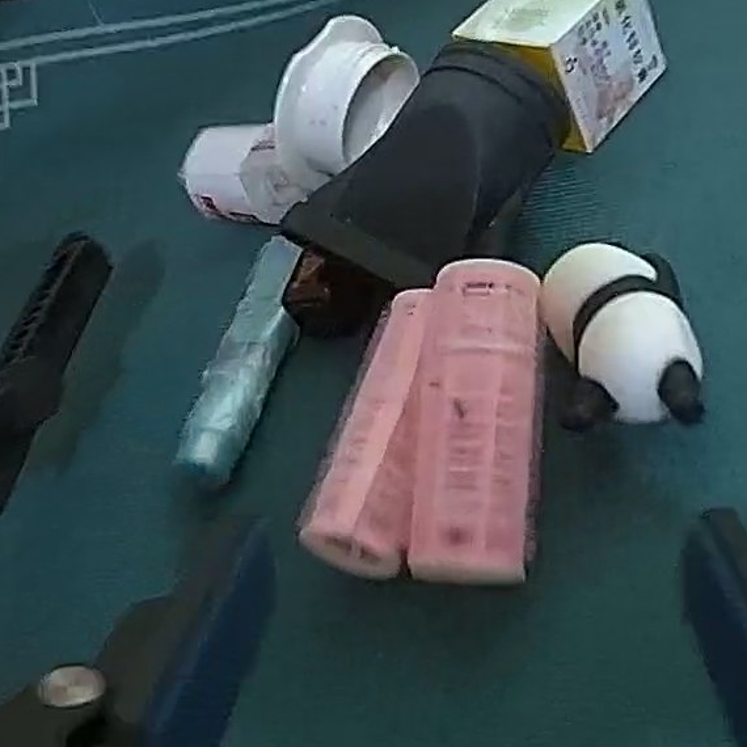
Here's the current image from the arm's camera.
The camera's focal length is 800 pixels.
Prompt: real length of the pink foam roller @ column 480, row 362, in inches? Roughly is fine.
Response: Roughly 3 in.

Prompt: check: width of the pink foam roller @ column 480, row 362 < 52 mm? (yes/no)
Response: yes

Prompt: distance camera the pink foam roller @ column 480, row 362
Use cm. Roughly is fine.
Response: Depth: 18 cm.

